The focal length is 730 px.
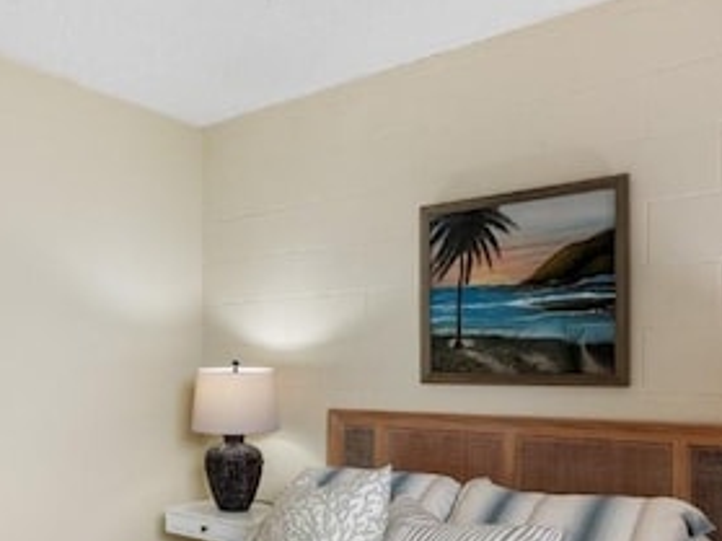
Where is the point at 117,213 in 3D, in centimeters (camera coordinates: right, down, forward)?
(-111, -25, 324)

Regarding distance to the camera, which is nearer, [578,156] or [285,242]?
[578,156]

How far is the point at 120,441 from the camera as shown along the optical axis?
3.13m

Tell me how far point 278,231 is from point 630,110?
1.49m

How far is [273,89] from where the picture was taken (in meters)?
3.33

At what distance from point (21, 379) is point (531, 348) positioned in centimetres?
195

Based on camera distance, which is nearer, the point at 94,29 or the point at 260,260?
the point at 94,29

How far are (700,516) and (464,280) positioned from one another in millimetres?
1123

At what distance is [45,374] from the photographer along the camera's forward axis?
2.83 m

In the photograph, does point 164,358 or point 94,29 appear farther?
point 164,358

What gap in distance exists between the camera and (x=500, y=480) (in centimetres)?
265

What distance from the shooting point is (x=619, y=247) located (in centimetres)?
258

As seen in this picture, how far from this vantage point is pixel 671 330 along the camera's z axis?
8.24ft

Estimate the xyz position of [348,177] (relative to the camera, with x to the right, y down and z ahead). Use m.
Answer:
(-0.08, -0.38, 3.24)

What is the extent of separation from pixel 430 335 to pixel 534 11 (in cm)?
118

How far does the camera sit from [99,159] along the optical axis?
3193 mm

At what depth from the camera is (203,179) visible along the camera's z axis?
3714 mm

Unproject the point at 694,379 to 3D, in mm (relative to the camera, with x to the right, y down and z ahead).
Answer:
(1010, 358, 2456)

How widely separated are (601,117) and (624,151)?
15 centimetres

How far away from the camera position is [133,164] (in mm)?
3359

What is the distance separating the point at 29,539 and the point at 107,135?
1.78 metres
